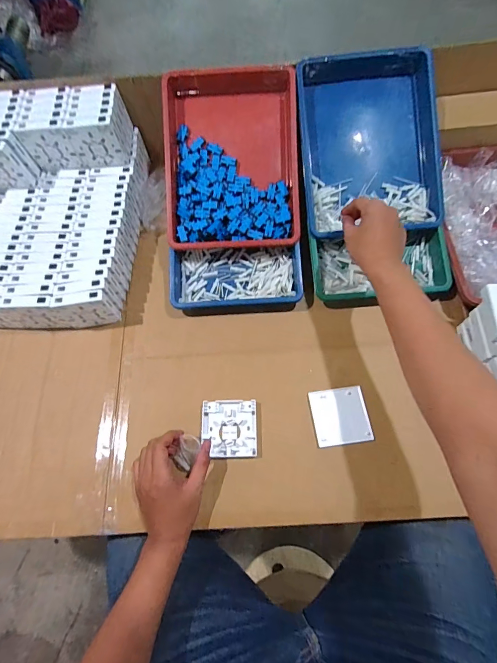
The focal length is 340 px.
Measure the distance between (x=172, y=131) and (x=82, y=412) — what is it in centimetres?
52.6

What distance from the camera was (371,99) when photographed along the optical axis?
62.5 centimetres

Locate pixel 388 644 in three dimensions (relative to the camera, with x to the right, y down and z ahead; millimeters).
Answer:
(166, 370, 405)

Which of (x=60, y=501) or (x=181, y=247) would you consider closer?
(x=60, y=501)

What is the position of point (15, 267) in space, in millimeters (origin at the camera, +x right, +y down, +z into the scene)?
(-403, -110, 590)

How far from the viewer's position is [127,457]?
0.540 metres

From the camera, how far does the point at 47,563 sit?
1109 mm

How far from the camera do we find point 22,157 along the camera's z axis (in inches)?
24.52

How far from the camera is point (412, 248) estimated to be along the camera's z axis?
0.638 meters

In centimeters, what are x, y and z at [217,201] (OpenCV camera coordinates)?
(-5.5, -23.6, 62.0)

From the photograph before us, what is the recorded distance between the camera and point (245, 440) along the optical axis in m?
0.532

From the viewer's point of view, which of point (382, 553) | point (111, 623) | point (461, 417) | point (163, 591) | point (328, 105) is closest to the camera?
point (461, 417)

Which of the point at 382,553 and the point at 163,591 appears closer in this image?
the point at 163,591

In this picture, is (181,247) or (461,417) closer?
(461,417)

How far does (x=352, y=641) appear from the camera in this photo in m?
0.408

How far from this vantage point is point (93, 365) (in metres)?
0.606

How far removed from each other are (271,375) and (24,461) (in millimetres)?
420

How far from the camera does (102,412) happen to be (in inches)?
22.50

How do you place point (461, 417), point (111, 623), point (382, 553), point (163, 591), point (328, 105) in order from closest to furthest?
point (461, 417) → point (111, 623) → point (163, 591) → point (382, 553) → point (328, 105)

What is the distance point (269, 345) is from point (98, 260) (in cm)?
32.8

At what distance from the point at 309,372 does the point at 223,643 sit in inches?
14.59

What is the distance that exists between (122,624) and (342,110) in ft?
2.717

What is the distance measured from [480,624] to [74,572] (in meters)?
1.162
